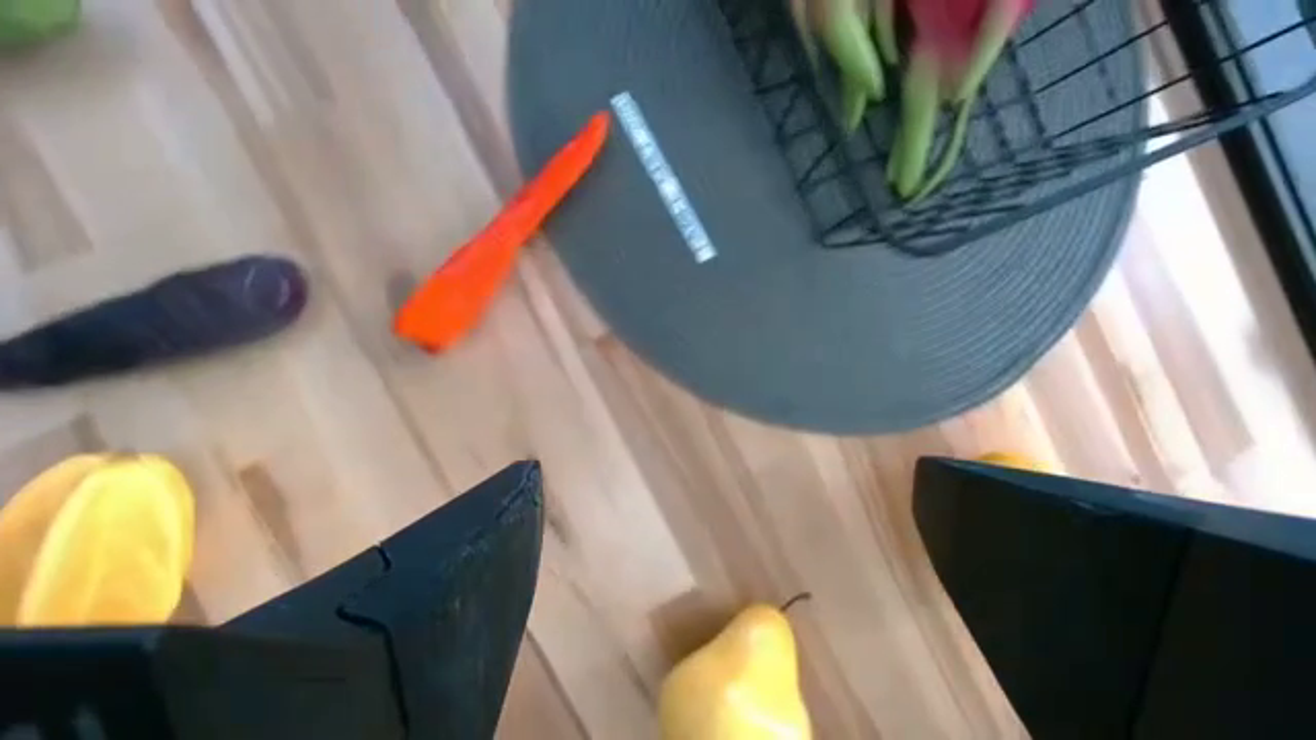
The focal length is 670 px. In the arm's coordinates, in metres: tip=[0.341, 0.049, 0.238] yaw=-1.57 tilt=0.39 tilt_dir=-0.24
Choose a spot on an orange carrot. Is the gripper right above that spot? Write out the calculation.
Orange carrot: at (504, 233)
Where the gripper would land: (643, 413)
Gap right in the picture ≈ -0.070 m
Gap up in the picture ≈ 0.088 m
Picture right, in the arm's axes = (cos(yaw), sin(yaw)) = (cos(-1.57), sin(-1.57)) = (0.001, -1.000)
Picture up, in the arm's axes = (-sin(yaw), cos(yaw)) = (1.000, 0.001)
Move = gap right × picture right + gap up × picture up = -0.070 × (0.001, -1.000) + 0.088 × (1.000, 0.001) = (0.088, 0.070) m
New position = tip + move = (0.341, 0.049) + (0.088, 0.070) = (0.429, 0.119) m
Length of the move = √(0.088² + 0.070²) = 0.112 m
Lined up (within 0.02 m)? 0.112 ≥ 0.02, so no
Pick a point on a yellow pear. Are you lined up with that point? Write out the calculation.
Yellow pear: at (733, 675)
Where the gripper would land: (643, 413)
Gap right in the picture ≈ 0.041 m
Gap up in the picture ≈ -0.123 m
Picture right, in the arm's axes = (cos(yaw), sin(yaw)) = (cos(-1.57), sin(-1.57)) = (0.001, -1.000)
Picture up, in the arm's axes = (-sin(yaw), cos(yaw)) = (1.000, 0.001)
Move = gap right × picture right + gap up × picture up = 0.041 × (0.001, -1.000) + (-0.123) × (1.000, 0.001) = (-0.123, -0.041) m
New position = tip + move = (0.341, 0.049) + (-0.123, -0.041) = (0.218, 0.008) m
Length of the move = √((-0.123)² + (-0.041)²) = 0.130 m
Lined up (within 0.02 m)? 0.130 ≥ 0.02, so no
